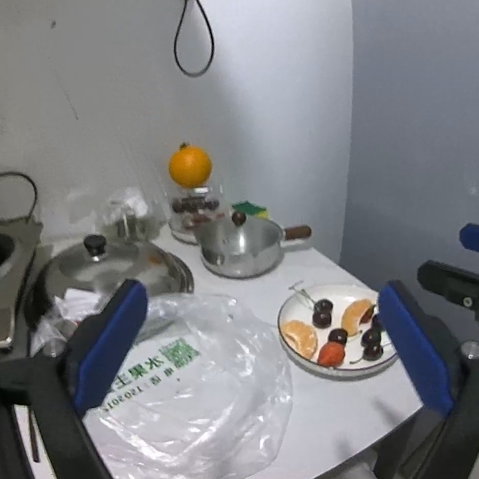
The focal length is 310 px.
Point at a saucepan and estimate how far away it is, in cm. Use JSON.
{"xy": [226, 256], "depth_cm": 54.1}
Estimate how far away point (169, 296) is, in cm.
40.5
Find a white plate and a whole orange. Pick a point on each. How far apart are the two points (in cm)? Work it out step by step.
White plate: pixel (297, 306), depth: about 46.0 cm
Whole orange: pixel (189, 166), depth: about 64.1 cm
Gap in the image plane: about 31.1 cm
Depth gap = 64.1 - 46.0 = 18.1 cm
Straight-line distance = sqrt(gap in the image plane^2 + depth gap^2) = sqrt(31.1^2 + 18.1^2) = 36.0 cm
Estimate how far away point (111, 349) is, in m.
0.083
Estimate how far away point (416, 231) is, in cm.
61.1
